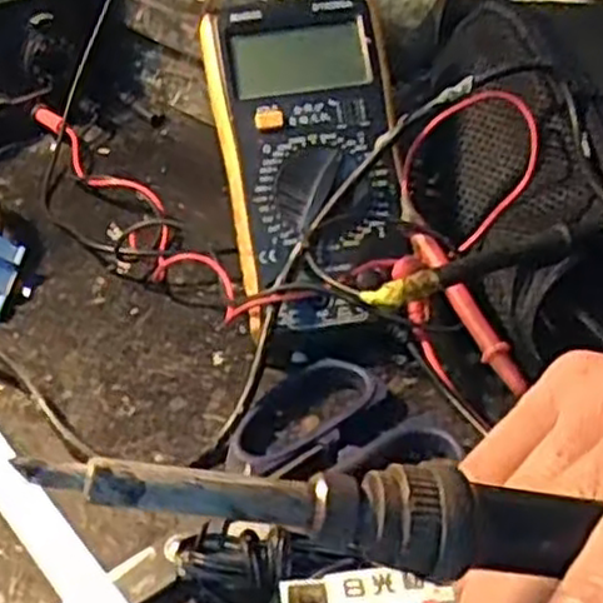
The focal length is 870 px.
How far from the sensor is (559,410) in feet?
0.777

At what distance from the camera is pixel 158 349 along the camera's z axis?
40.6cm

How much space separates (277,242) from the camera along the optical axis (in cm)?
38.8

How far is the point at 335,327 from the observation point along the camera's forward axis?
0.385m

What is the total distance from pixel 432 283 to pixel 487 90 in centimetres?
10.6

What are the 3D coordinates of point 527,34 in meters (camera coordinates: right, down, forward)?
(0.107, -0.127, 0.413)

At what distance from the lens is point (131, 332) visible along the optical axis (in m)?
0.417

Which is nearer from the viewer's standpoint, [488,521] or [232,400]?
[488,521]

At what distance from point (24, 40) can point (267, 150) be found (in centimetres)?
24.6

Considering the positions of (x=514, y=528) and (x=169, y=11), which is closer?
(x=514, y=528)

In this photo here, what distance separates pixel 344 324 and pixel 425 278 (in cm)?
7.1

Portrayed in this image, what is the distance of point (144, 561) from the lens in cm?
30.7

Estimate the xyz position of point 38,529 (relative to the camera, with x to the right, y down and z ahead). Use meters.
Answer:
(-0.088, 0.076, 0.293)

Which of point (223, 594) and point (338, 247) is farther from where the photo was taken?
point (338, 247)

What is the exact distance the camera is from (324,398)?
0.377 m

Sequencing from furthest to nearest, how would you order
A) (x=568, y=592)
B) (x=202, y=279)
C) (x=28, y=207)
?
1. (x=28, y=207)
2. (x=202, y=279)
3. (x=568, y=592)

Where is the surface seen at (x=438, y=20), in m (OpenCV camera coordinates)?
(0.081, -0.166, 0.509)

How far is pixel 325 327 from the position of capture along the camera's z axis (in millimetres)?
385

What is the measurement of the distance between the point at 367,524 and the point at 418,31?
39.5cm

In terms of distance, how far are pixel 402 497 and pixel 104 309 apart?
0.288 m

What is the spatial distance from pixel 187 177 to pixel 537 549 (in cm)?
40.3

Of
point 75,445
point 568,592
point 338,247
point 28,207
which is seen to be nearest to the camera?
point 568,592

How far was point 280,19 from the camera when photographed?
1.348 ft
